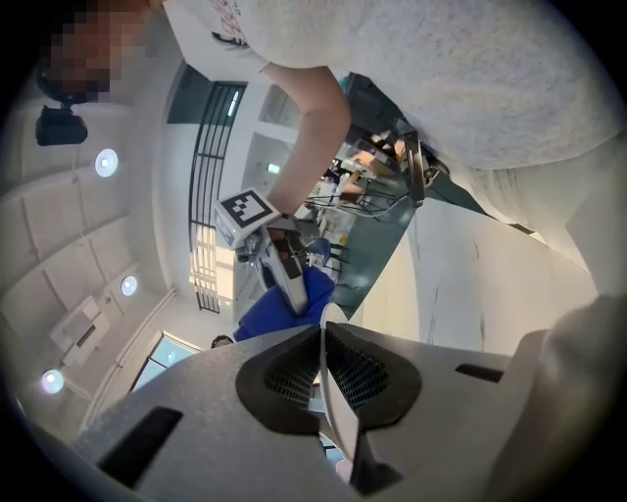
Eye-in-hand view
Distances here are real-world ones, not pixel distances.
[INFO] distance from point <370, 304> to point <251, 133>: 316 cm.
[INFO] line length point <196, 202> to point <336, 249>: 348 cm.
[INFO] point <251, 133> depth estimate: 213 cm.
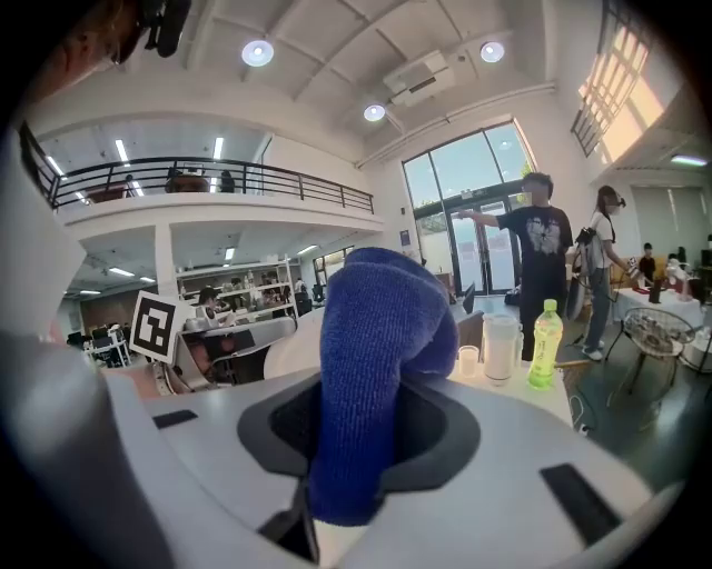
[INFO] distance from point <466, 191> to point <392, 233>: 238 cm.
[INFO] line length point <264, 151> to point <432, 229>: 513 cm.
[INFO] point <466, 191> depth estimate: 352 cm.
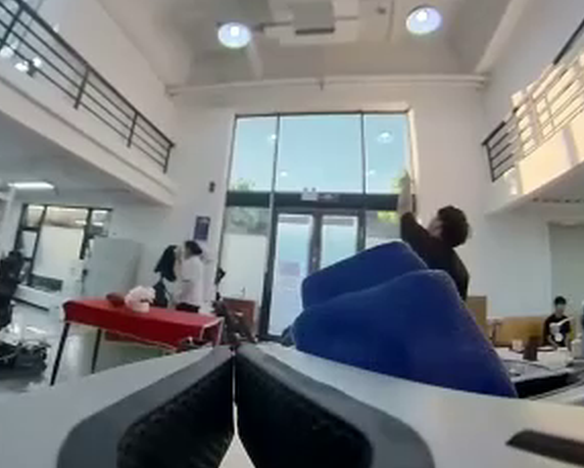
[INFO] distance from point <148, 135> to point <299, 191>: 293 cm.
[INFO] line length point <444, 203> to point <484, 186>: 80 cm.
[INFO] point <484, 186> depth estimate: 498 cm.
